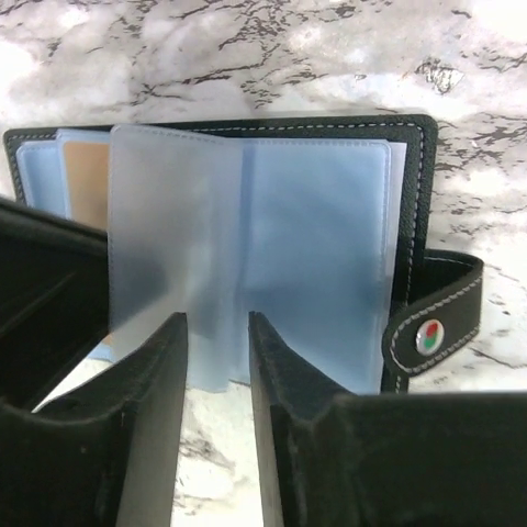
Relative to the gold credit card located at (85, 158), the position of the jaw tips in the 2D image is lower.
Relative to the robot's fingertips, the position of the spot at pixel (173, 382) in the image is lower.
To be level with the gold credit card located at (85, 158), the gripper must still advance 4.9 cm.
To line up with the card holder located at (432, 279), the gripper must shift right.
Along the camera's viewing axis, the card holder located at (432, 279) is 13.3 cm out.
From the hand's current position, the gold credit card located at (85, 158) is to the left.
